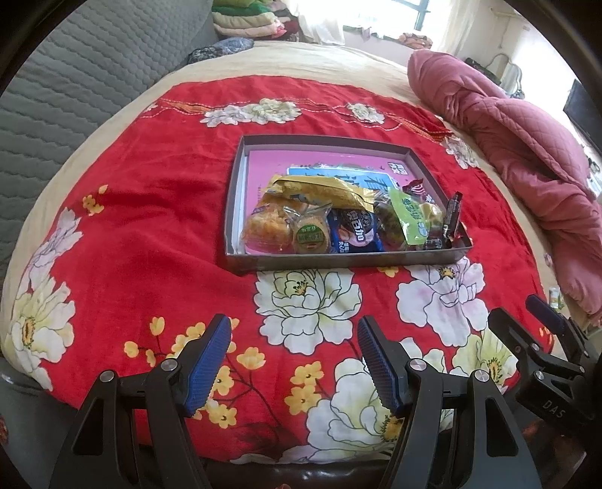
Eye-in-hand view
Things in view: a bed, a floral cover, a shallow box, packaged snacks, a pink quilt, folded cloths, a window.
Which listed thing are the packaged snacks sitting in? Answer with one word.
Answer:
Box
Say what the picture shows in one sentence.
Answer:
A shallow box of packaged snacks sits on a red floral cover on a bed, with black gripper jaws in the foreground and a bunched pink quilt to the right.
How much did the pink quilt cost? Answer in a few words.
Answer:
Can't tell from the photo.
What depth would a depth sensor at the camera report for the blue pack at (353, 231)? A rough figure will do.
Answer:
Around 233 millimetres.
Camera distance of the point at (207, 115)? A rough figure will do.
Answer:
The camera is 395 millimetres from the point at (207, 115).
